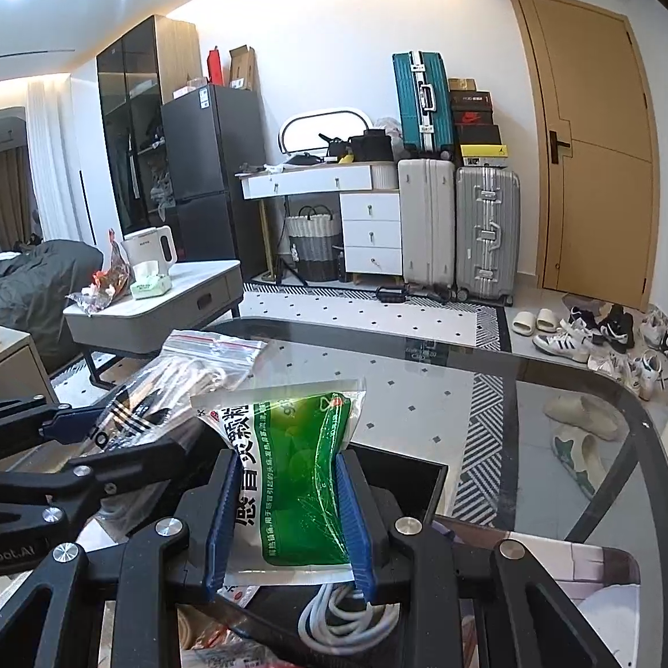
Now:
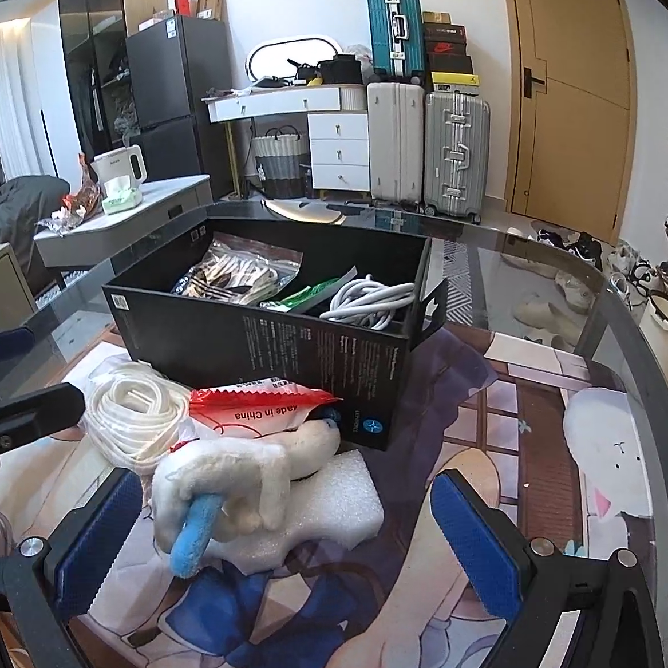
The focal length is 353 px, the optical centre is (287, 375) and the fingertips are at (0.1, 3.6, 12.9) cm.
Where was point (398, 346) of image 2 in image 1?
[362, 663]
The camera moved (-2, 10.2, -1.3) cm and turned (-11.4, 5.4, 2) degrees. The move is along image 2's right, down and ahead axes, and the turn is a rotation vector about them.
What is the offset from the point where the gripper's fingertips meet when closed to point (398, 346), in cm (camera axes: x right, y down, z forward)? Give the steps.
Match in image 1: (362, 663)
Lens distortion: too large to triangulate
Depth by eye ~ 13.3 cm
Right of the camera ~ 4.4 cm
Down from the camera ~ -1.2 cm
From the fingertips = (right, down, depth) - fingertips = (4.4, -1.2, 13.3) - (0.1, 3.6, 12.9) = (4.3, -4.8, 0.4) cm
Would closing now pinch that exact spot? no
